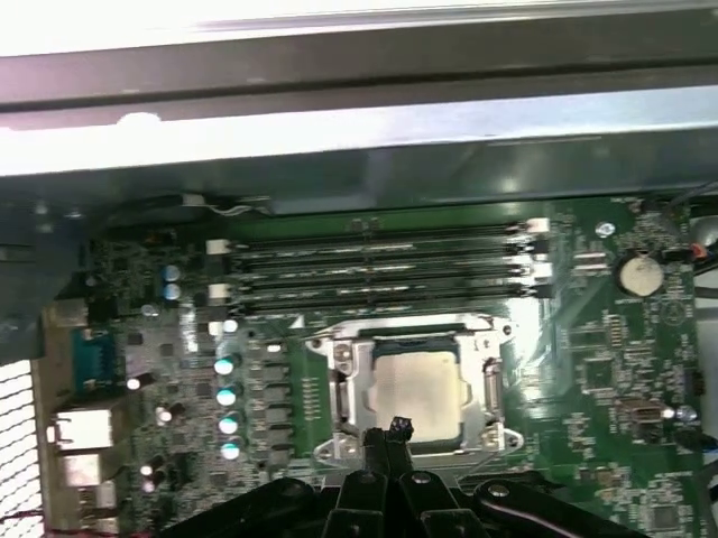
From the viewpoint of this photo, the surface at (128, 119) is 71 mm away.
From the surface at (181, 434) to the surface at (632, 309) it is 236 mm.
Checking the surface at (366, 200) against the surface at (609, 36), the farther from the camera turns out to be the surface at (366, 200).
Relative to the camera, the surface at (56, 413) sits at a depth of 193 mm.
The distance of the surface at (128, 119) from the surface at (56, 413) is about 177 mm.
